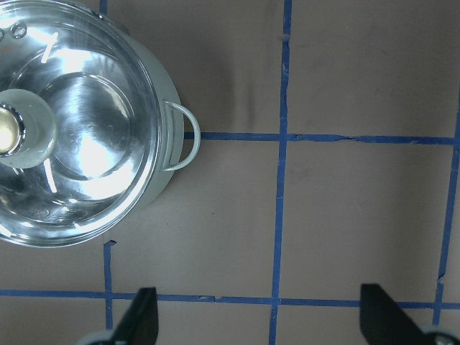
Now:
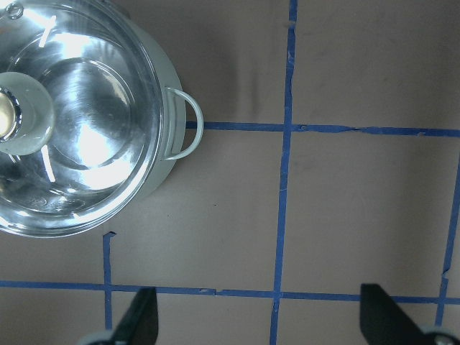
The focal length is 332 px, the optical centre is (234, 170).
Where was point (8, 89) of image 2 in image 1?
[12, 105]
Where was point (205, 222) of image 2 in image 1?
[203, 230]
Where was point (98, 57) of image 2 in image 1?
[98, 71]
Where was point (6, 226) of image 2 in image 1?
[9, 236]
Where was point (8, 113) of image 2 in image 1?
[13, 129]
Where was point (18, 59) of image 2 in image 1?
[20, 74]
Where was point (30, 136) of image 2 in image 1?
[33, 150]
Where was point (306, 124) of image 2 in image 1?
[301, 134]
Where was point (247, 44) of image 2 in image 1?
[243, 57]
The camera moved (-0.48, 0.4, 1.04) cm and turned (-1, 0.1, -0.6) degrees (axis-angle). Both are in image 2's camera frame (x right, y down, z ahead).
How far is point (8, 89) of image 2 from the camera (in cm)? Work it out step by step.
Match in image 1: (12, 105)
Lens distortion: small
Without the rotation = (12, 105) rotated by (1, -0.1, 0.6) degrees = (11, 97)
Shift in y = 97 - 89 = 8 px, too small to triangulate
Depth by eye ~ 25.7 cm
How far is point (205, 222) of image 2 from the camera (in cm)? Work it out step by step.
Match in image 1: (203, 230)
Lens distortion: small
Without the rotation = (203, 230) rotated by (1, -0.1, 0.6) degrees = (202, 224)
Shift in x = 202 - 205 = -3 px, too small to triangulate
Depth by eye ~ 46.2 cm
